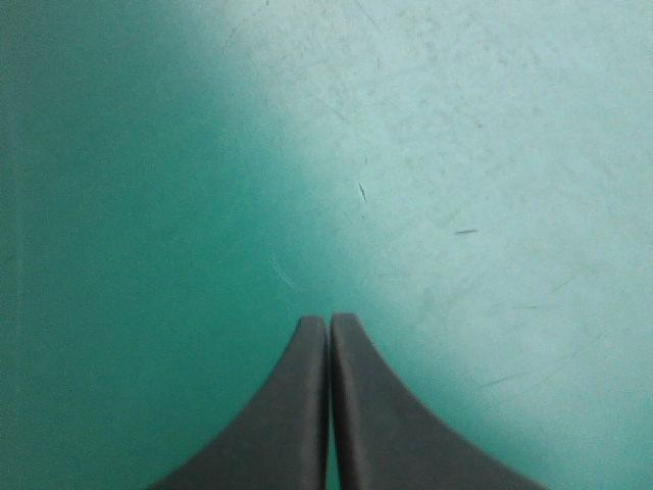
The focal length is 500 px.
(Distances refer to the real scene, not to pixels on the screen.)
- how far apart pixel <181, 356> and pixel <490, 228>
Reply in plain English.
- Roughly 142 millimeters in a straight line.
- Quick one: pixel <616, 260> nearer the lens than pixel <264, 178>? Return a boolean.
- True
- Give me the range from the camera to pixel <591, 468>. Reply in plain English.
- That's 177 millimeters.
- what is distance of pixel <582, 243> to the camera
Reply in plain English.
- I'd say 199 millimeters.
